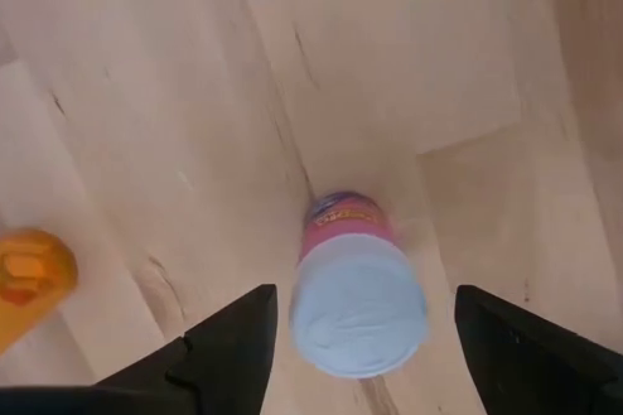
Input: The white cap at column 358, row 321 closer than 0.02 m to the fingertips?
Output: Yes.
